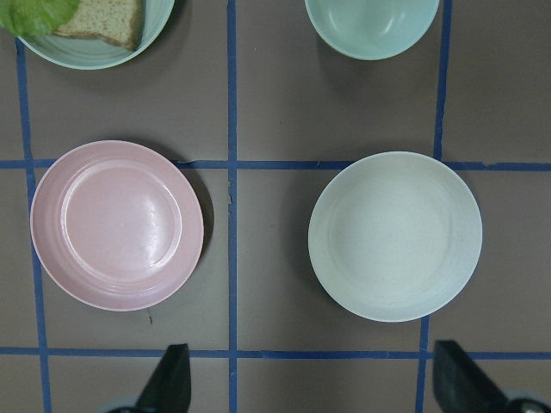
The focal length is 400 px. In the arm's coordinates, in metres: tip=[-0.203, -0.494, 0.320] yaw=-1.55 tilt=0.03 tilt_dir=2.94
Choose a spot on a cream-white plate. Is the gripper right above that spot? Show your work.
Cream-white plate: pixel (394, 237)
Going straight down, the gripper lands at: (289, 219)
Offset right in the image ≈ 0.128 m
Offset up in the image ≈ -0.022 m
Image right, in the arm's axes = (cos(yaw), sin(yaw)) = (cos(-1.55), sin(-1.55)) = (0.021, -1.000)
Image up, in the arm's axes = (-sin(yaw), cos(yaw)) = (1.000, 0.021)
Move = offset right × image right + offset up × image up = 0.128 × (0.021, -1.000) + (-0.022) × (1.000, 0.021) = (-0.019, -0.128) m
Target = tip + move = (-0.203, -0.494) + (-0.019, -0.128) = (-0.222, -0.622) m
Length of the move = √((-0.019)² + (-0.128)²) = 0.129 m
Lined up (within 0.02 m)? 0.129 ≥ 0.02, so no
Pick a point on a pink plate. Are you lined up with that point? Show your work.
Pink plate: pixel (117, 223)
Going straight down, the gripper lands at: (289, 219)
Offset right in the image ≈ -0.211 m
Offset up in the image ≈ -0.004 m
Image right, in the arm's axes = (cos(yaw), sin(yaw)) = (cos(-1.55), sin(-1.55)) = (0.021, -1.000)
Image up, in the arm's axes = (-sin(yaw), cos(yaw)) = (1.000, 0.021)
Move = offset right × image right + offset up × image up = -0.211 × (0.021, -1.000) + (-0.004) × (1.000, 0.021) = (-0.008, 0.211) m
Target = tip + move = (-0.203, -0.494) + (-0.008, 0.211) = (-0.211, -0.283) m
Length of the move = √((-0.008)² + 0.211²) = 0.211 m
Lined up (within 0.02 m)? 0.211 ≥ 0.02, so no
